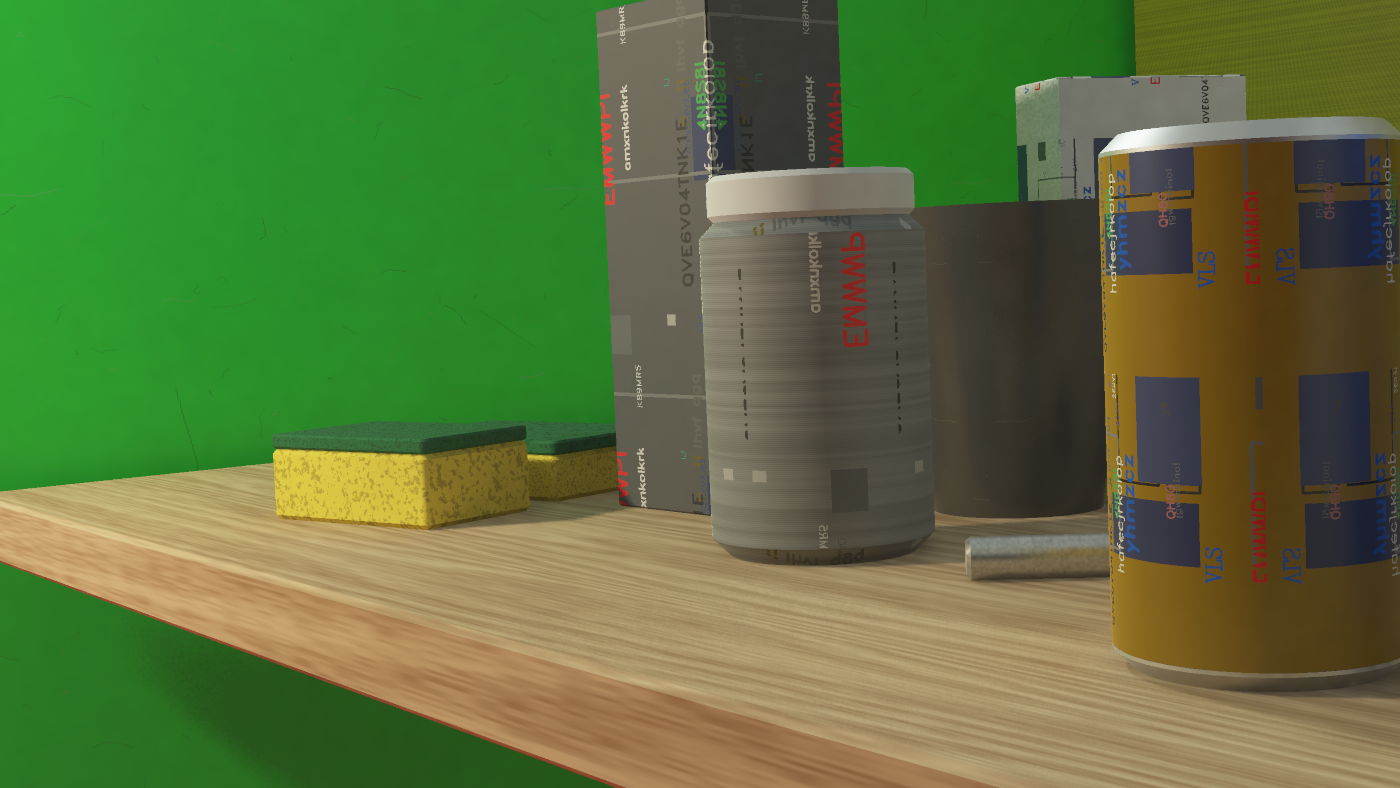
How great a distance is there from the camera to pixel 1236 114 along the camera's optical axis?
0.81 meters

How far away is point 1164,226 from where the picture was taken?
0.39 meters

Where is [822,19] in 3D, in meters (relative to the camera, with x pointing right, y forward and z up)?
(0.048, 0.724, 0.148)

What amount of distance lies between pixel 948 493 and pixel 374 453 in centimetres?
22.3

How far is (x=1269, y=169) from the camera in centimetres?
38.1

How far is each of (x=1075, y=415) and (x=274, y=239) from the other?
0.52 m

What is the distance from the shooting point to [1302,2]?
1296 millimetres

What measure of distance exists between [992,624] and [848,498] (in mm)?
105

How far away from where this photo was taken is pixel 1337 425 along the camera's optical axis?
385mm

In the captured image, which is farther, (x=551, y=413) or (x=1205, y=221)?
(x=551, y=413)

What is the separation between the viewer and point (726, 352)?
0.59 m

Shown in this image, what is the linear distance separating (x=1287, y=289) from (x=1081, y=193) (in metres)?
0.41

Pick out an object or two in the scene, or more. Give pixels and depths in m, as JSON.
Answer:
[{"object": "jar", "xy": [817, 366], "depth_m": 0.571}, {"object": "cup", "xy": [1016, 357], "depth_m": 0.654}]

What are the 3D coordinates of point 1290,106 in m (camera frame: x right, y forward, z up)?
(0.423, 1.310, 0.206)

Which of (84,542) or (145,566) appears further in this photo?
(84,542)

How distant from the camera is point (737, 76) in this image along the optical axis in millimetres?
696

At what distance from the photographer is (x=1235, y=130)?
38.4cm

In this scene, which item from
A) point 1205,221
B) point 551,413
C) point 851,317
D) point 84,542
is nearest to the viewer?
point 1205,221
